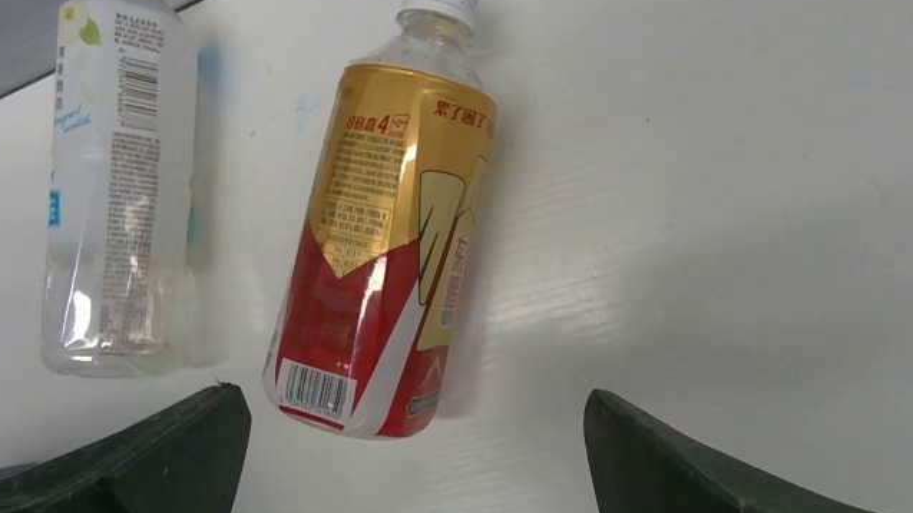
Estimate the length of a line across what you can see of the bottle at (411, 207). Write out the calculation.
True size ≈ 6.5 cm
Edges: (314, 186), (476, 222)
Size in the image = sqrt((476 - 314)^2 + (222 - 186)^2) = 166 px
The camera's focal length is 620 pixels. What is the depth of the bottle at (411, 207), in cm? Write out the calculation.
Depth = focal length * true size / size in the image = 620 * 6.5 / 166 = 24.3 cm
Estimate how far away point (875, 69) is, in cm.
23.1
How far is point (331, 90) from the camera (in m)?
0.304
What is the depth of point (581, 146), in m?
0.266
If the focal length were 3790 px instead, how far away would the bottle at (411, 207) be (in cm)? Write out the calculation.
Depth = focal length * true size / size in the image = 3790 * 6.5 / 166 = 148.4 cm
